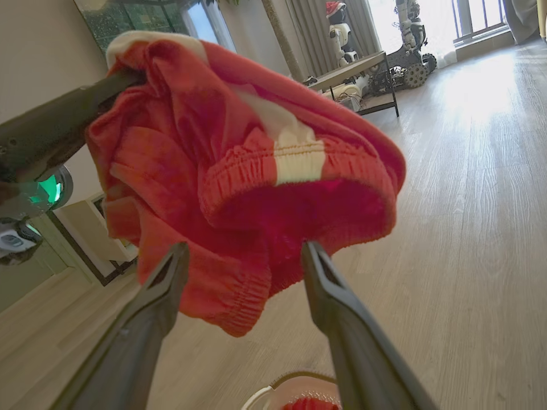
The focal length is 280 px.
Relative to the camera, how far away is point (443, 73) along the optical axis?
2884 millimetres

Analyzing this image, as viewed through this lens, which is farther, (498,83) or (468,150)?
(498,83)

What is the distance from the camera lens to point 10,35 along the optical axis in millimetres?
1277

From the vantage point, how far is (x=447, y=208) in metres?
1.003

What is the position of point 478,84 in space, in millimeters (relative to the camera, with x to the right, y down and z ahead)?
(1412, -835, 2087)

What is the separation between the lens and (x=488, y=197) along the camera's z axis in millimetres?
973

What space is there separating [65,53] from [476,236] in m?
2.080

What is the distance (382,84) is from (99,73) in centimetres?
271.2

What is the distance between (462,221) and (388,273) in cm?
29.6

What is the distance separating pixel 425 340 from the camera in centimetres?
62.7

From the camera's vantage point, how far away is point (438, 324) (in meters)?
0.648

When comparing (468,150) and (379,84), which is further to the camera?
(379,84)

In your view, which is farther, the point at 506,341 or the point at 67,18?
the point at 67,18

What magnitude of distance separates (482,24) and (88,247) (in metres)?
4.013

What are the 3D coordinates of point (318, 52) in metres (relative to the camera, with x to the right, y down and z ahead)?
(0.515, -1.788, 3.376)

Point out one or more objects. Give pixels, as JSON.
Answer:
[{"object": "hanging shorts", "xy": [244, 159]}]

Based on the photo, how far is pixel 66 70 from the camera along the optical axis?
1.474 m

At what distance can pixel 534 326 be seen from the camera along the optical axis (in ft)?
1.880
